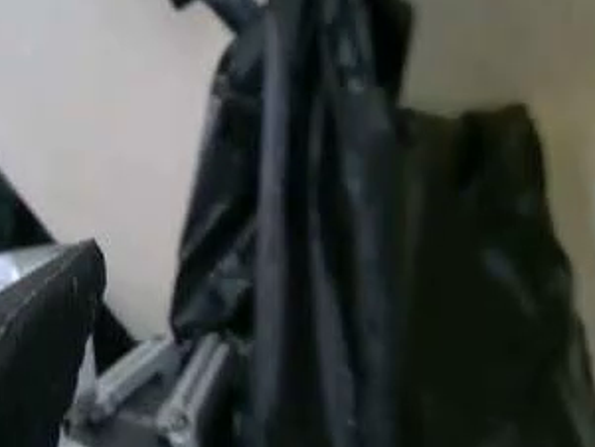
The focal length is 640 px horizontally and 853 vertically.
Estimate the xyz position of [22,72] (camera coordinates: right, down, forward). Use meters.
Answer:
(-0.310, -0.128, 0.733)

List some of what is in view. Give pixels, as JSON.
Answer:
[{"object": "bag", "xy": [374, 366]}]

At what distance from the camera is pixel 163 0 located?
629mm

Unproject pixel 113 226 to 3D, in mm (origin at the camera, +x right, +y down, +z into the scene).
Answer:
(-244, 3, 858)

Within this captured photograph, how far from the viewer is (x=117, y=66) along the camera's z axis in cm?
69.2

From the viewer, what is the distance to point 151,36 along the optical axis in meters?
0.657

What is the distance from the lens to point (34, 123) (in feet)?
2.550

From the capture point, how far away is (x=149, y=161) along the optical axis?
2.522ft

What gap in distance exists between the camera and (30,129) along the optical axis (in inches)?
30.90

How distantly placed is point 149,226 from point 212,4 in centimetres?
30.2

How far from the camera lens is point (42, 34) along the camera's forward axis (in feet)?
2.264

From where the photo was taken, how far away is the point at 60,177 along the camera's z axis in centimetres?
82.7
